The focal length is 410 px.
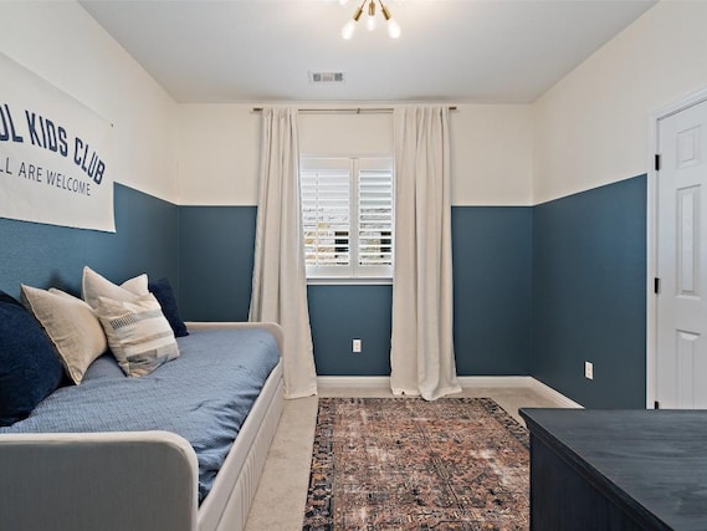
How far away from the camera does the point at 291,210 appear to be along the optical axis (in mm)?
3706

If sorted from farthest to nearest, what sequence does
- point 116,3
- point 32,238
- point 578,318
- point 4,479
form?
point 578,318 → point 116,3 → point 32,238 → point 4,479

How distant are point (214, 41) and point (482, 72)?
6.67ft

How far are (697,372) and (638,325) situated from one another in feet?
1.45

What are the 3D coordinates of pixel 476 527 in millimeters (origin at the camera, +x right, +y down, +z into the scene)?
(534, 1144, 1831)

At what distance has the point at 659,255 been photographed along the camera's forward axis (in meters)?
2.49

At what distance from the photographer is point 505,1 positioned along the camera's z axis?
2399 millimetres

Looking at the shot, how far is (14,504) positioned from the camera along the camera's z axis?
1025 mm

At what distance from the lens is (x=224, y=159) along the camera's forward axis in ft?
12.6

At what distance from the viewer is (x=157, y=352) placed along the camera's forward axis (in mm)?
2087

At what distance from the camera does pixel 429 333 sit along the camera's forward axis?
12.3 ft

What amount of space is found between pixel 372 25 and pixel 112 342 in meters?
2.17

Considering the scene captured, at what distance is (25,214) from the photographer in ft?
6.12

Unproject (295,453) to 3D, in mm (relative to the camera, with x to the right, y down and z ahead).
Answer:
(-362, 1152, 2530)

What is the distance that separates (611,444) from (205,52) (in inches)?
126

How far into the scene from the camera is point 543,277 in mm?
3813

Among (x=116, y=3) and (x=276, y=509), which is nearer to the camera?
(x=276, y=509)

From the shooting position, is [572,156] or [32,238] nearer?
[32,238]

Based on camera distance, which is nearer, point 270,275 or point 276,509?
point 276,509

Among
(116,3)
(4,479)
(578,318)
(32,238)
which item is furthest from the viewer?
(578,318)

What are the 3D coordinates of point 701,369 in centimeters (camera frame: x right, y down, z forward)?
(181, 55, 224)

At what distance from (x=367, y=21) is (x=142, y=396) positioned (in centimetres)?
239

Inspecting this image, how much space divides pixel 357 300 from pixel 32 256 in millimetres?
2557
